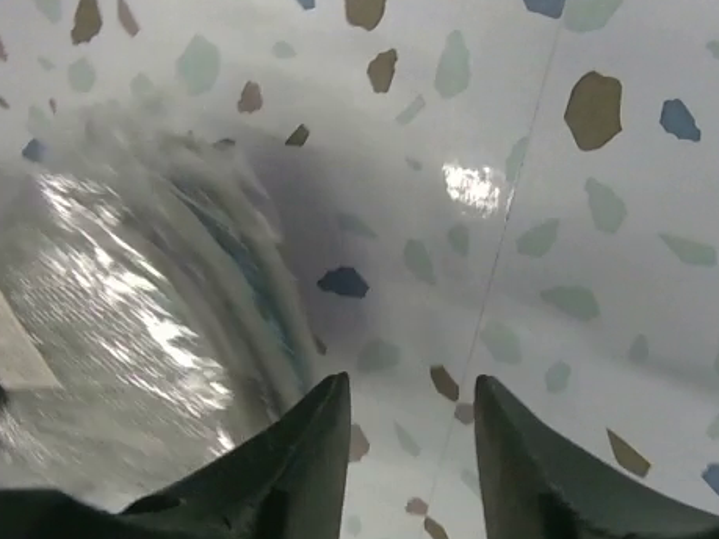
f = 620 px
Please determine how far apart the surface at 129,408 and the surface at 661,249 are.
Around 15.6 cm
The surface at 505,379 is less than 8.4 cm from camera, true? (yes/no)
No
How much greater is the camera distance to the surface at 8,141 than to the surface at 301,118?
Around 7.5 cm
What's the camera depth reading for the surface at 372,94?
Around 18.3 cm
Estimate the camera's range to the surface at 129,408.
Around 18.4 cm
